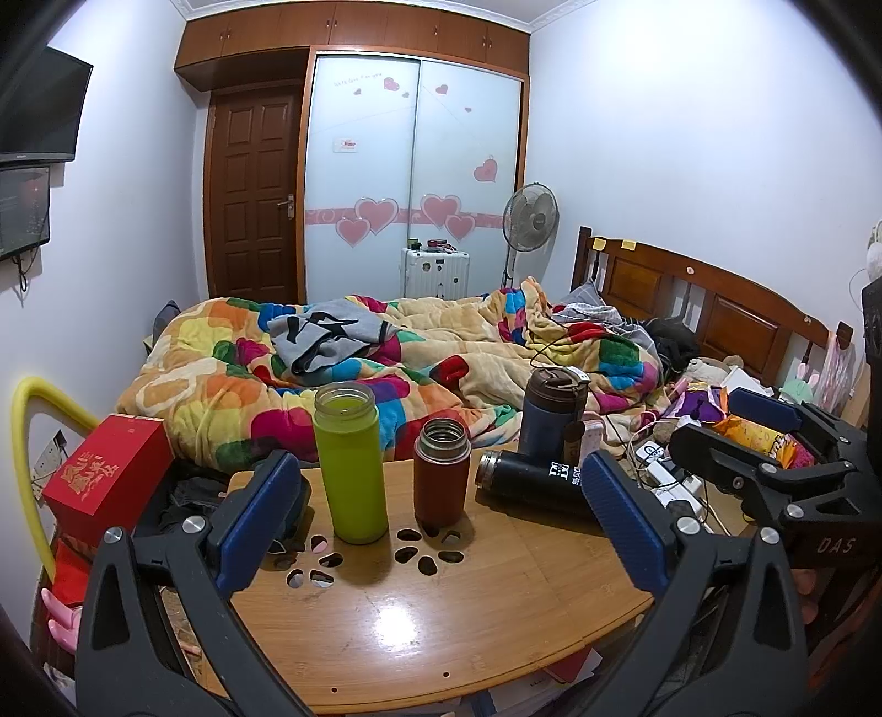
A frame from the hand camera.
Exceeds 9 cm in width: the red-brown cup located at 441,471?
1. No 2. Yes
1. No
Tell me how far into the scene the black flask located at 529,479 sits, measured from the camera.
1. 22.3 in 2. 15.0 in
2. 15.0 in
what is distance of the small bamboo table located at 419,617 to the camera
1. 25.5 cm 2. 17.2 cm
1. 25.5 cm
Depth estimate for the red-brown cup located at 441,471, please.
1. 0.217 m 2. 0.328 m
2. 0.328 m
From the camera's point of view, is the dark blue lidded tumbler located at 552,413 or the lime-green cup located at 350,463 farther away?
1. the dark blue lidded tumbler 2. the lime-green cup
1. the dark blue lidded tumbler
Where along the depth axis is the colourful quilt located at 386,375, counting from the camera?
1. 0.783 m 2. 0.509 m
1. 0.783 m
